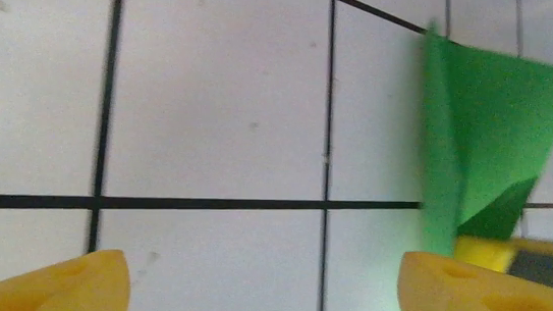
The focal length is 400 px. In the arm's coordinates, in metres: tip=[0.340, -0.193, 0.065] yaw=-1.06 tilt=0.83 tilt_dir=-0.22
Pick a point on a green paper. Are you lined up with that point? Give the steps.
Green paper: at (495, 106)
Going straight down, the gripper lands at: (165, 237)
Error right in the picture ≈ 0.190 m
Error up in the picture ≈ 0.060 m
Picture right, in the arm's axes = (cos(yaw), sin(yaw)) = (cos(-1.06), sin(-1.06)) = (0.489, -0.872)
Picture up, in the arm's axes = (-sin(yaw), cos(yaw)) = (0.872, 0.489)
Move = error right × picture right + error up × picture up = 0.190 × (0.489, -0.872) + 0.060 × (0.872, 0.489) = (0.145, -0.136) m
Goal = tip + move = (0.340, -0.193) + (0.145, -0.136) = (0.485, -0.329) m
Distance to move = √(0.145² + (-0.136)²) = 0.199 m
Lined up (within 0.02 m)? 0.199 ≥ 0.02, so no
